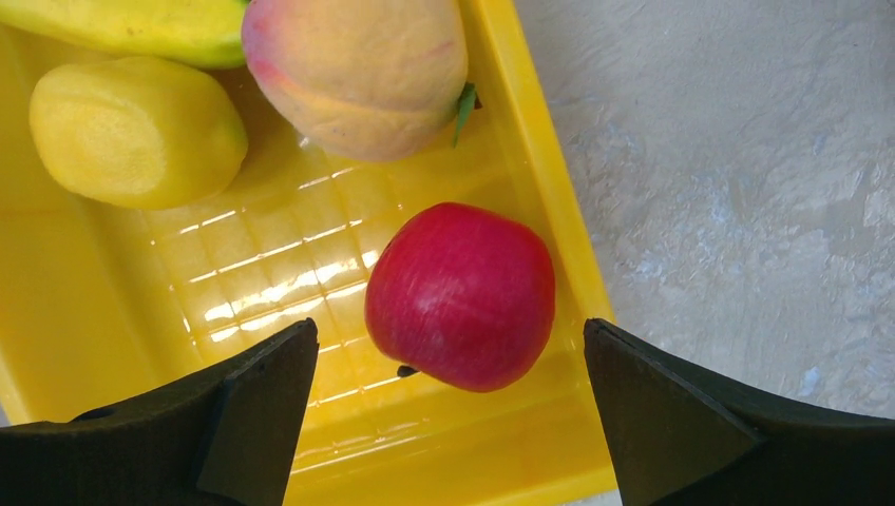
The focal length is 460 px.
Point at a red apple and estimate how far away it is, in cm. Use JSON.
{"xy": [462, 296], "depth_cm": 15.3}
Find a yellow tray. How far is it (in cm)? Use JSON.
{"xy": [105, 315], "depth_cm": 23.1}
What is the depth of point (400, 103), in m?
0.16
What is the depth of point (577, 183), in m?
0.22
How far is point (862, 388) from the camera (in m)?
0.23
